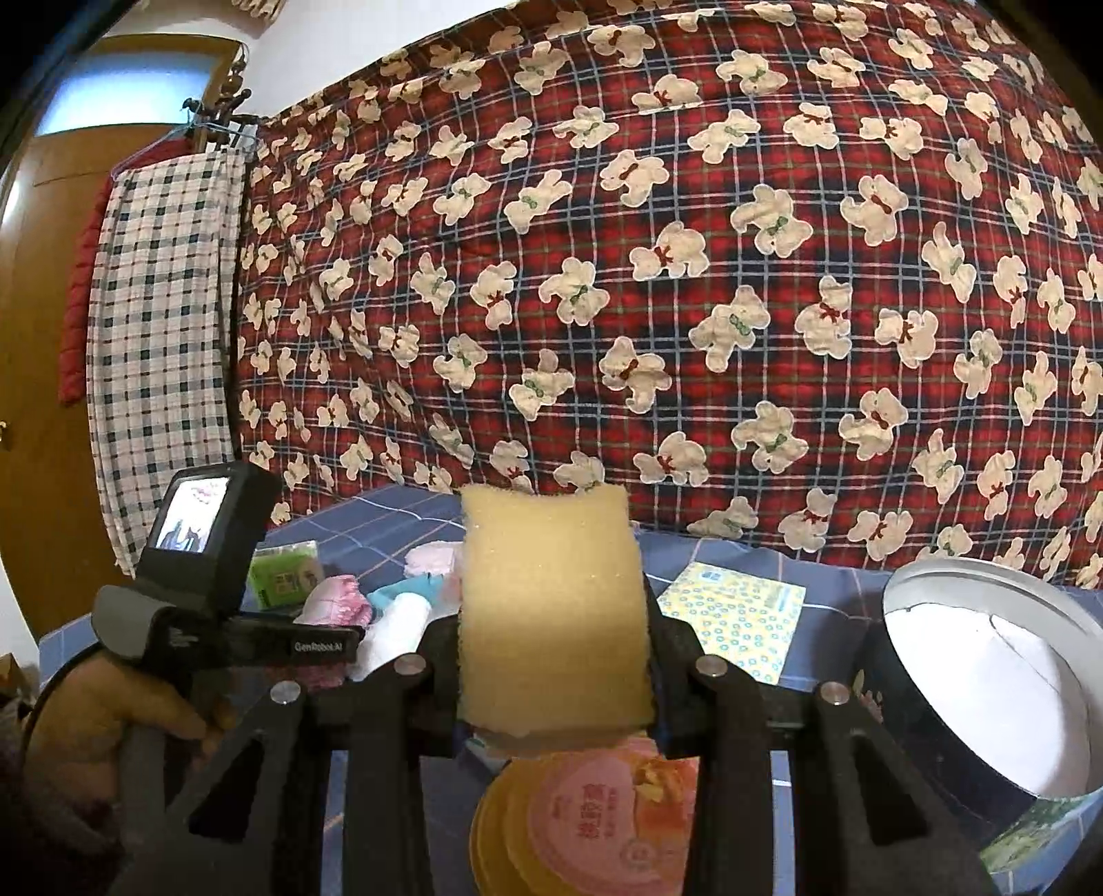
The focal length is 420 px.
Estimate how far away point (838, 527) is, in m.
0.374
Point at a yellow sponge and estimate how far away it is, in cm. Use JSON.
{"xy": [553, 617], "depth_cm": 8.7}
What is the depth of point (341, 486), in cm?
69.7
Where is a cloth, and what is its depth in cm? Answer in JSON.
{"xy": [771, 269], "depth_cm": 31.4}
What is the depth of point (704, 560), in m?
0.396
